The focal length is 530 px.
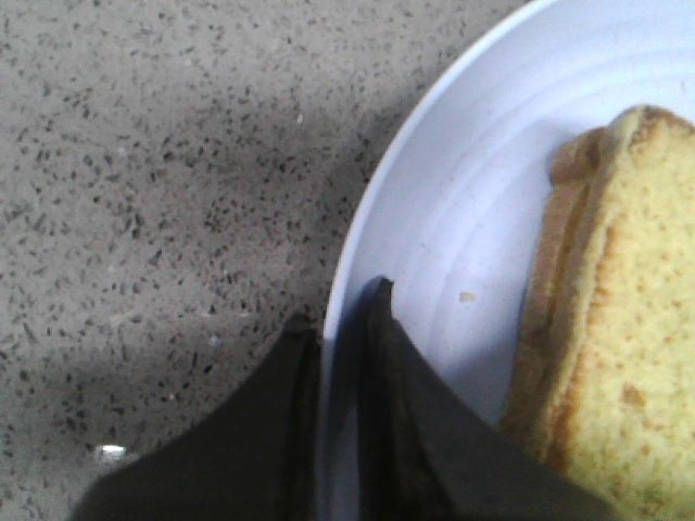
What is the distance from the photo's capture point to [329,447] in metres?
0.11

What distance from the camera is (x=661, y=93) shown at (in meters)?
0.15

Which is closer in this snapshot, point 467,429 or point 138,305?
point 467,429

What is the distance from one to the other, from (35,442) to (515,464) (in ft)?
0.38

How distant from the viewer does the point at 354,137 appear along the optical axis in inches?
5.64

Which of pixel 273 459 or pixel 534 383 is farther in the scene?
pixel 534 383

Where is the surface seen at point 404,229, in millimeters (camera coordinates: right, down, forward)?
(14, -2, 133)

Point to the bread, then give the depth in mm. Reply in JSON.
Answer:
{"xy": [626, 325], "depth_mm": 118}

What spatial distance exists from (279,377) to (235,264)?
0.05 m

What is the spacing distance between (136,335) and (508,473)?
9.9 centimetres

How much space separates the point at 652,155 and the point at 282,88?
9.2cm

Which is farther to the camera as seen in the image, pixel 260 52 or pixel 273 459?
pixel 260 52

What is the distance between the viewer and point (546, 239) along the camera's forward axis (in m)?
0.14

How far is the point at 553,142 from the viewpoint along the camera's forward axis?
14.8cm

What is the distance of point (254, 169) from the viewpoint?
0.460ft

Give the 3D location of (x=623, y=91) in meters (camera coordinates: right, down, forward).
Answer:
(0.076, -0.040, 0.149)

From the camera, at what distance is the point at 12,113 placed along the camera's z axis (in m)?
0.14

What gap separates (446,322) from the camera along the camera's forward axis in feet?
0.46
